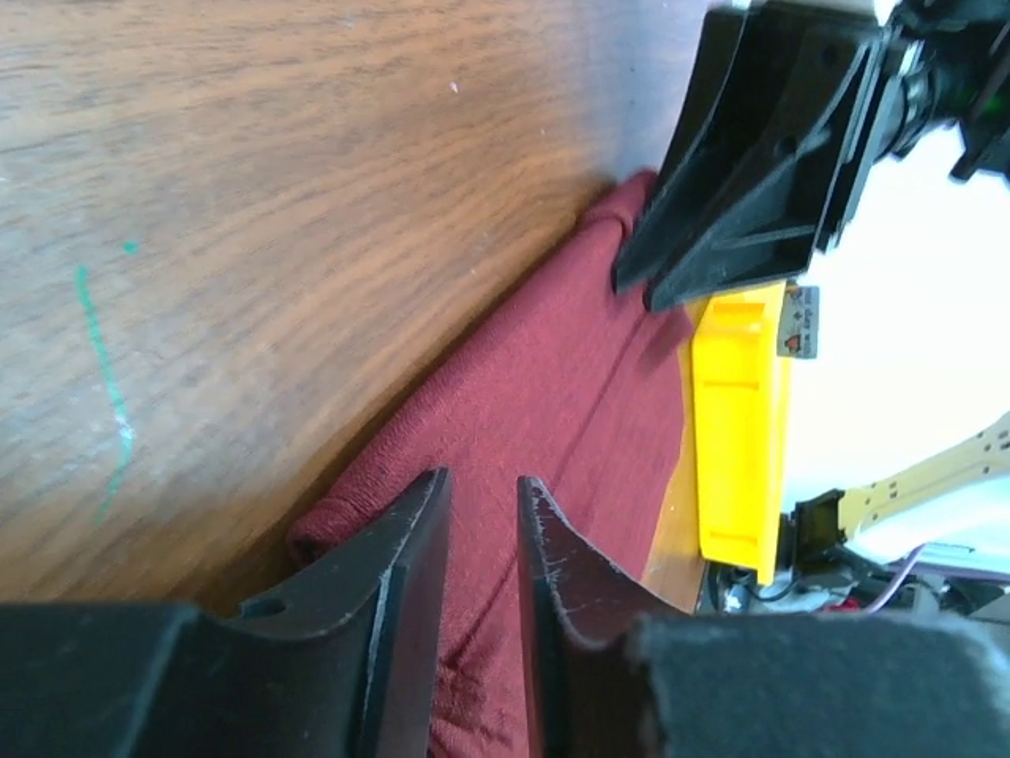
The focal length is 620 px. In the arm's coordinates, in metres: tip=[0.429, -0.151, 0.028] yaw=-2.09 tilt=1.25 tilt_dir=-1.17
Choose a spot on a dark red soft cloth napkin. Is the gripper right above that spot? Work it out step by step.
Dark red soft cloth napkin: at (562, 394)
Where the gripper would land: (423, 480)
Offset right in the picture: about 0.077 m
Offset up in the picture: about 0.021 m
Picture right, in the arm's axes = (cos(yaw), sin(yaw)) = (cos(-2.09), sin(-2.09)) = (-0.496, -0.868)
Picture up, in the arm's axes = (-sin(yaw), cos(yaw)) = (0.868, -0.496)
Move = offset right * picture right + offset up * picture up = 0.077 * (-0.496, -0.868) + 0.021 * (0.868, -0.496) = (-0.020, -0.077) m
Target = tip + move = (0.429, -0.151) + (-0.020, -0.077) = (0.409, -0.228) m
Length of the move = sqrt((-0.020)^2 + (-0.077)^2) = 0.080 m
Lined up (within 0.02 m)? 0.080 >= 0.02, so no
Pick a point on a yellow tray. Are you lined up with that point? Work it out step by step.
Yellow tray: at (742, 379)
Where the gripper would land: (423, 480)
Offset right in the picture: about 0.363 m
Offset up in the picture: about 0.031 m
Picture right, in the arm's axes = (cos(yaw), sin(yaw)) = (cos(-2.09), sin(-2.09)) = (-0.496, -0.868)
Picture up, in the arm's axes = (-sin(yaw), cos(yaw)) = (0.868, -0.496)
Move = offset right * picture right + offset up * picture up = 0.363 * (-0.496, -0.868) + 0.031 * (0.868, -0.496) = (-0.153, -0.330) m
Target = tip + move = (0.429, -0.151) + (-0.153, -0.330) = (0.276, -0.481) m
Length of the move = sqrt((-0.153)^2 + (-0.330)^2) = 0.364 m
Lined up (within 0.02 m)? 0.364 >= 0.02, so no
